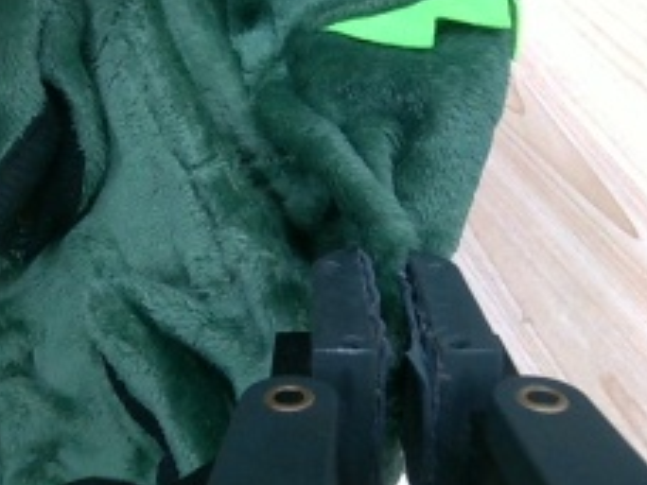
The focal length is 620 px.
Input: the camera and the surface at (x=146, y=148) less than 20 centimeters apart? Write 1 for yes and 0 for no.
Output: 1
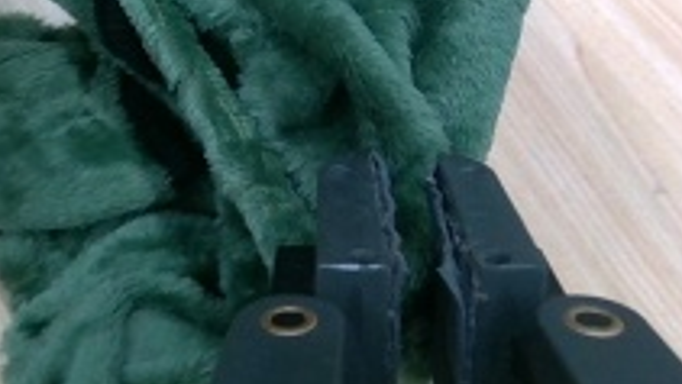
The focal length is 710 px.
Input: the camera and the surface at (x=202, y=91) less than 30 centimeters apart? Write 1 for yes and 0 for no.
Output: 1
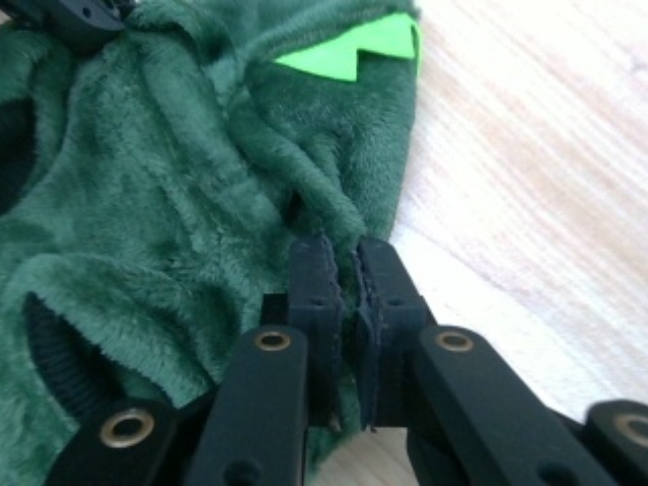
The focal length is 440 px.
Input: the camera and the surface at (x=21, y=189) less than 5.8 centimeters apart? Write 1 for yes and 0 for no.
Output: 0
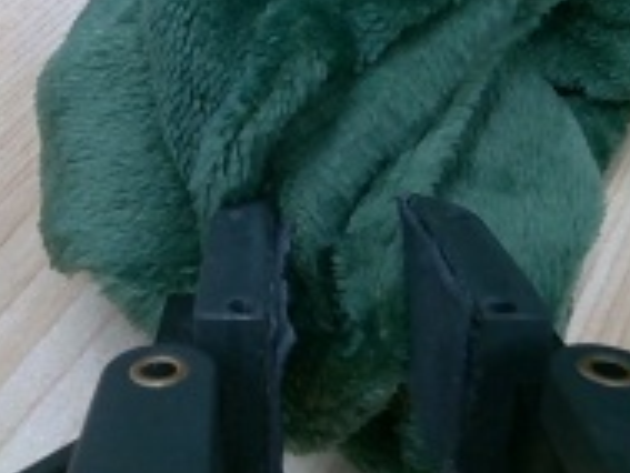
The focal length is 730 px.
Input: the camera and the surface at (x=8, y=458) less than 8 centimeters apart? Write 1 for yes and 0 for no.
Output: 0
